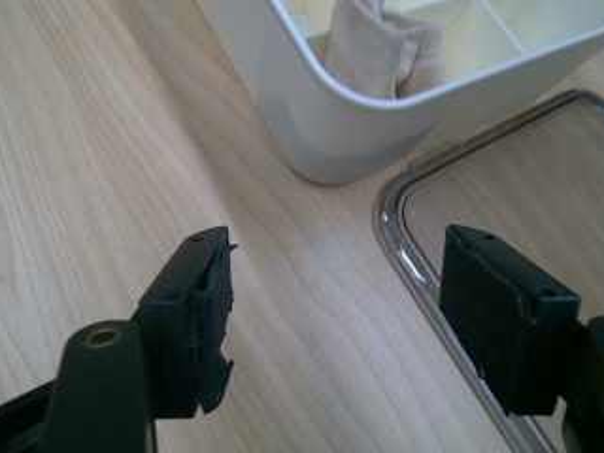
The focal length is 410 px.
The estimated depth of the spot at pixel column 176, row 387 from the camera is 0.072 m.
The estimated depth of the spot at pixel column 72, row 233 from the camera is 0.178 m.
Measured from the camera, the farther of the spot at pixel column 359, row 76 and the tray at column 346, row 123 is the spot at pixel column 359, row 76.
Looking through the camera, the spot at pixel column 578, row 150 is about 0.260 m away.
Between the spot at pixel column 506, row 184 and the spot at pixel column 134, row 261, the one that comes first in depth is the spot at pixel column 134, row 261.
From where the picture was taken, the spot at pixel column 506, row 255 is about 0.083 m away.
